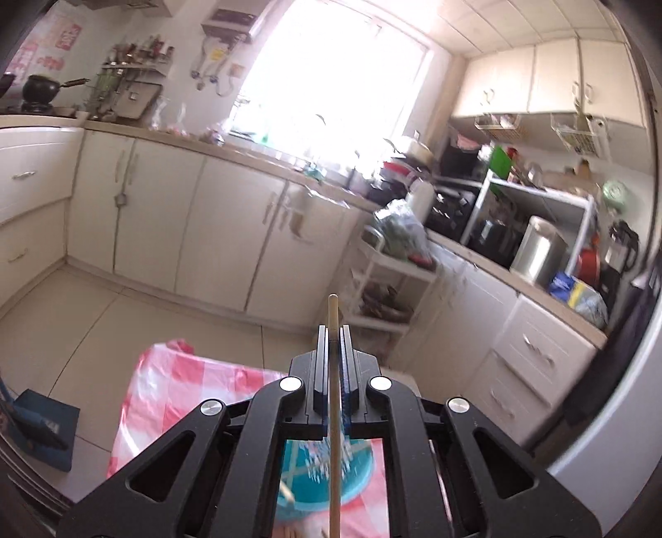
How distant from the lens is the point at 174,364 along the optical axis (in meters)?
0.354

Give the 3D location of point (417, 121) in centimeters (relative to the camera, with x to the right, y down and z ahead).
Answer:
(64.6, -107.7, 155.1)

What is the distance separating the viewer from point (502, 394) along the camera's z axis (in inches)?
24.93

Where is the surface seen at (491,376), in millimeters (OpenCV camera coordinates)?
(570, 377, 704)

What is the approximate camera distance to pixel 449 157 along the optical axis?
4.589 feet

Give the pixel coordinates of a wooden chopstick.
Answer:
(333, 410)

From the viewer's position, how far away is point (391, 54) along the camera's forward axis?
1.361m

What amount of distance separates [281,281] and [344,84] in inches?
54.29

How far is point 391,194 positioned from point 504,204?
0.720m

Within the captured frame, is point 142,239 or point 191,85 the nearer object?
point 142,239

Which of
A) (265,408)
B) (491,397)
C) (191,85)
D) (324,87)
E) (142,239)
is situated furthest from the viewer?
(324,87)

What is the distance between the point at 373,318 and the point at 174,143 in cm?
115.1

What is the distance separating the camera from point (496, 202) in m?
1.199

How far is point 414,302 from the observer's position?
119.4 centimetres

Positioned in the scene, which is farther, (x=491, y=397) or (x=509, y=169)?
(x=509, y=169)

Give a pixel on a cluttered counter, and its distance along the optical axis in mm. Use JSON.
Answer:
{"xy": [517, 248], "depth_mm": 992}

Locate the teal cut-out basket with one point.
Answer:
(323, 484)

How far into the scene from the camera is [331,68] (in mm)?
1341

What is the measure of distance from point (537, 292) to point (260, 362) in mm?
1115

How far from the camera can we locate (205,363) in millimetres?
394
